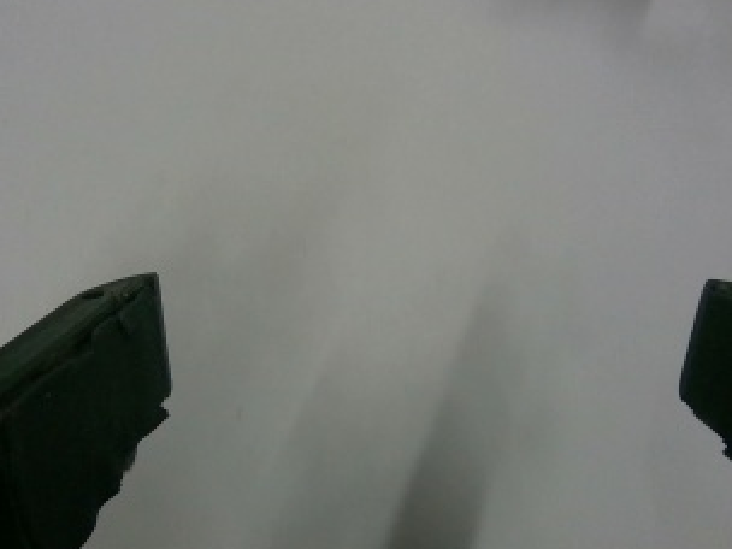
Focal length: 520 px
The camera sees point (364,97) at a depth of 198 millimetres.
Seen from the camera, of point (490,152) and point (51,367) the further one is point (490,152).
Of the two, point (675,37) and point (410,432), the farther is point (675,37).
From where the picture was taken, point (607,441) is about 152 millimetres away.
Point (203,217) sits 168 millimetres from the camera.
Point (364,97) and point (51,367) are 160 millimetres apart.
